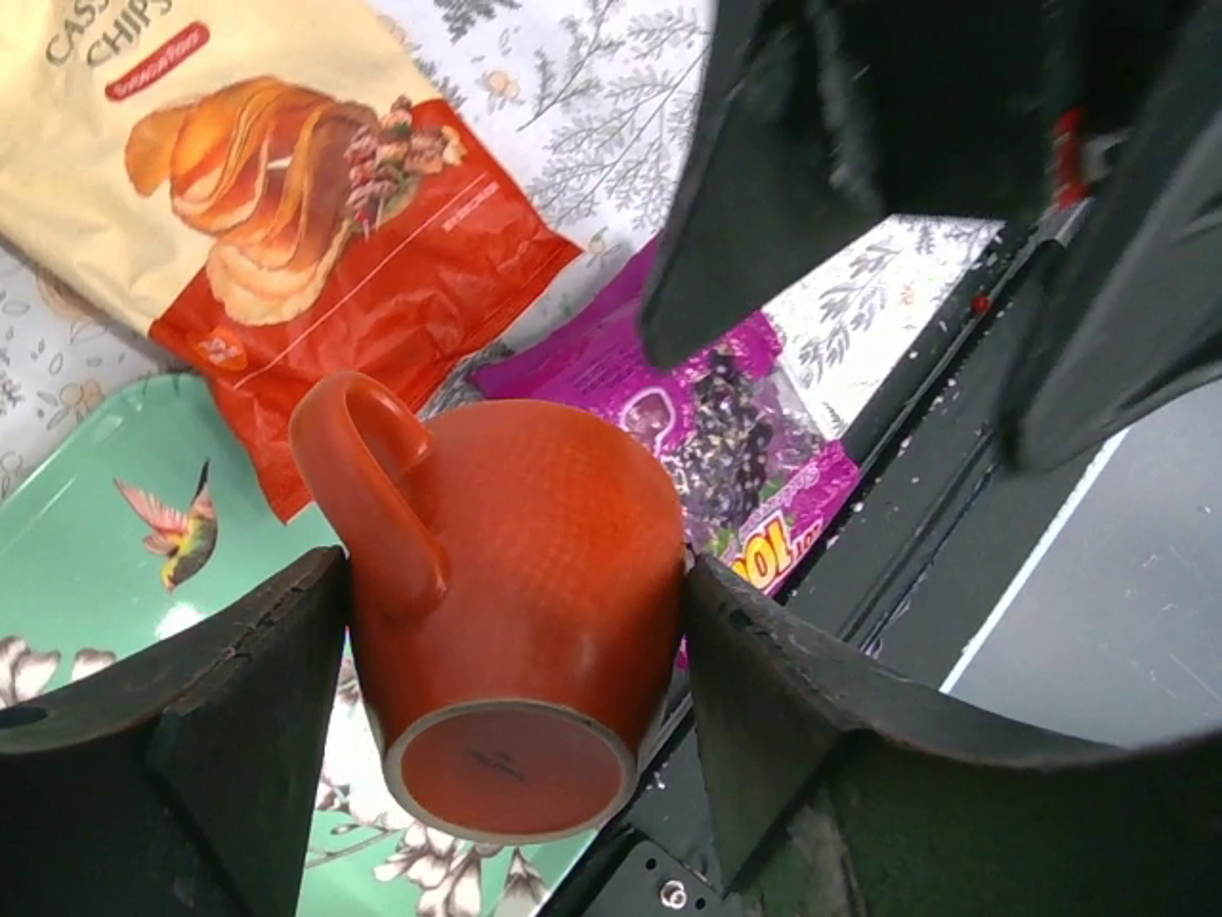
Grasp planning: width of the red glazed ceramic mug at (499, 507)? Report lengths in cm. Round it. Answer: about 6 cm
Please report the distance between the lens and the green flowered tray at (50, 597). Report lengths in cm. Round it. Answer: about 35 cm
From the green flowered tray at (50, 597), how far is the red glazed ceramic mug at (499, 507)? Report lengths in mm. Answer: about 302 mm
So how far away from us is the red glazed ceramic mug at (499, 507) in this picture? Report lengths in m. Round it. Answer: about 0.12 m
